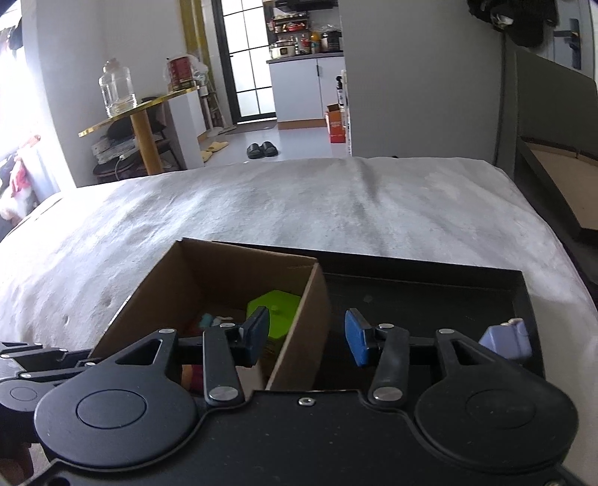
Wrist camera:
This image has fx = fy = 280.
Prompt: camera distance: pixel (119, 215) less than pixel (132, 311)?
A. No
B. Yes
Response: A

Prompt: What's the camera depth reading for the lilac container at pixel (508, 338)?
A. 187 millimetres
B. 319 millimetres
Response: A

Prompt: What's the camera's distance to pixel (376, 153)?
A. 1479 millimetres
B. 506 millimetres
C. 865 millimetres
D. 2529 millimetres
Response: A

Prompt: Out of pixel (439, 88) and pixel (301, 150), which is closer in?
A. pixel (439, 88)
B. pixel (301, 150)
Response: A

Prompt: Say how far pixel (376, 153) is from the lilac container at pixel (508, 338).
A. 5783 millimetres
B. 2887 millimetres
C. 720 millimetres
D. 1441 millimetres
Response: D

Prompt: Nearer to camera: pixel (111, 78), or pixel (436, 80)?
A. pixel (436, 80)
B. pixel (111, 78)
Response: B

